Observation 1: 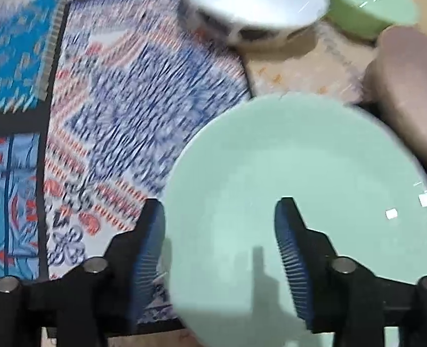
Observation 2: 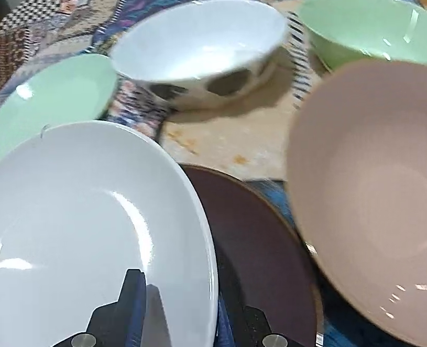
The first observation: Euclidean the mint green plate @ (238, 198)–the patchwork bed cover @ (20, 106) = 191 mm
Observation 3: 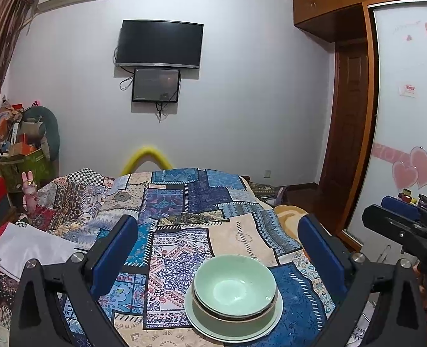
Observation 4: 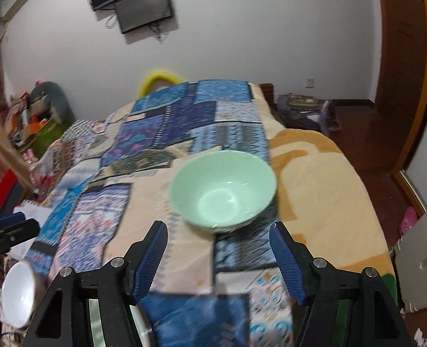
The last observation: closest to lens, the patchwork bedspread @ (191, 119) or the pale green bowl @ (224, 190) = the pale green bowl
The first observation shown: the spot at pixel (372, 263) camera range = 176 mm
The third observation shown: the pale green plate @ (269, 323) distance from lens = 256 mm
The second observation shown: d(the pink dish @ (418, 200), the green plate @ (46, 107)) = 357 mm
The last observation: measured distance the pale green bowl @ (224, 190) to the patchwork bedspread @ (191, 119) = 307 mm
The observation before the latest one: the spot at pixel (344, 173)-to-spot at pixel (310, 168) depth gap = 415 mm
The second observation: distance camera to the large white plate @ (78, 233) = 151 mm
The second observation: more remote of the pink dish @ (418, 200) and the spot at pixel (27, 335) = the pink dish @ (418, 200)
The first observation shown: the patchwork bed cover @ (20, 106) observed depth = 217 mm
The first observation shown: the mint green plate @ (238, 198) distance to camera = 188 mm
